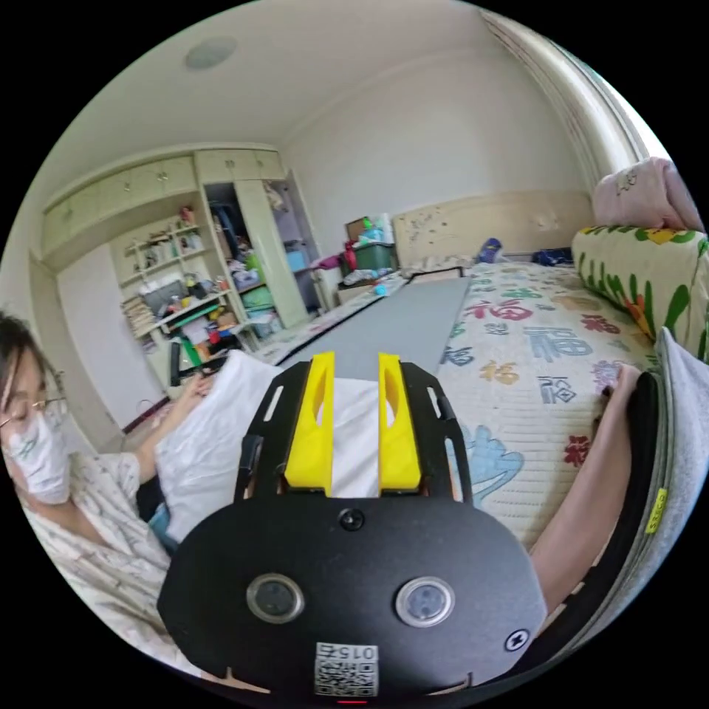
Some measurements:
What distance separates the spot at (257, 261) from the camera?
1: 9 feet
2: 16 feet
1
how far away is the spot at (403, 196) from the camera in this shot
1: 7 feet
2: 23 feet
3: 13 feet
1
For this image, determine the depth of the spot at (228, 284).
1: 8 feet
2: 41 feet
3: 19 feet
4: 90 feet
1
